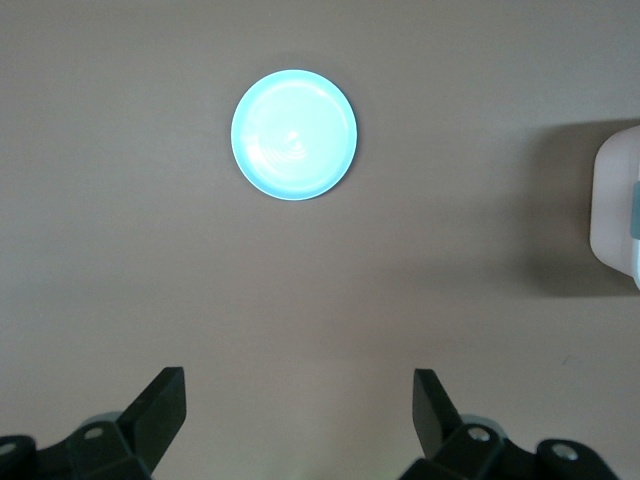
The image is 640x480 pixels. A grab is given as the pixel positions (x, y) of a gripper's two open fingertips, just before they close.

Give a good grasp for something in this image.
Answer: [[314, 103], [331, 75]]

